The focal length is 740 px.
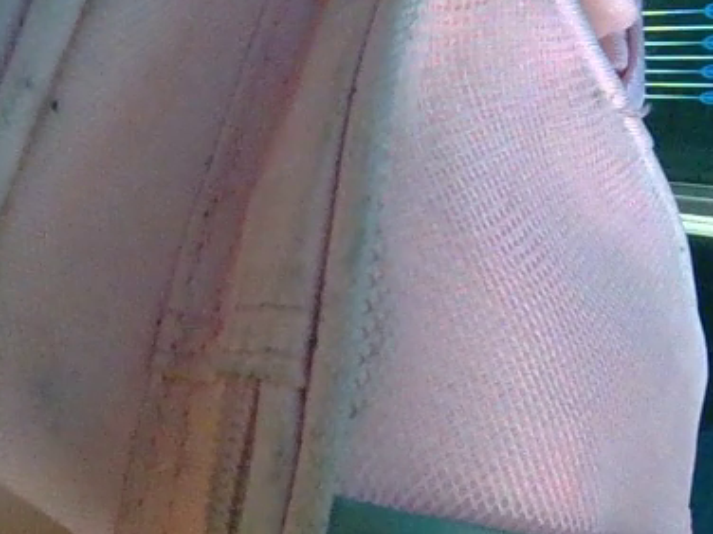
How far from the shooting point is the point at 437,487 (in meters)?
0.096

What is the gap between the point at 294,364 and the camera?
0.275 feet

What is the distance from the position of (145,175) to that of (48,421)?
0.034 meters

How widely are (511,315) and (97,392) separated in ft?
0.199

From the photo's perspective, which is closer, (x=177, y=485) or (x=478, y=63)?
(x=177, y=485)

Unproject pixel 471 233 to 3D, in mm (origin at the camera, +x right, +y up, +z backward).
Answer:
(16, 4, -107)

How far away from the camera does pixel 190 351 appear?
90 mm

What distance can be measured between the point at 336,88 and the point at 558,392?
0.201 feet

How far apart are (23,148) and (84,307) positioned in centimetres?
2.0

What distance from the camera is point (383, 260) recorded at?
0.304ft

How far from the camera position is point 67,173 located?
8.9 cm

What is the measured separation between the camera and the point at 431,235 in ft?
0.328

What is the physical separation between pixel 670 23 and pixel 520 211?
0.555 m

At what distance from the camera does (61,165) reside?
0.289 ft

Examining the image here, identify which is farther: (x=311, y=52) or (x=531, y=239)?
(x=531, y=239)

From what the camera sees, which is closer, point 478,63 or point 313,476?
point 313,476

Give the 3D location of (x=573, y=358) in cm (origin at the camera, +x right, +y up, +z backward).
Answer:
(3.5, -1.5, -12.6)

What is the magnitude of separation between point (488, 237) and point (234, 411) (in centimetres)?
4.7

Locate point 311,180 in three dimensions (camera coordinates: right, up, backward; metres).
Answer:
(-0.006, 0.010, -0.090)

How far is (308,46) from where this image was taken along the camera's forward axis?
100mm

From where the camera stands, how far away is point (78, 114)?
8.9cm
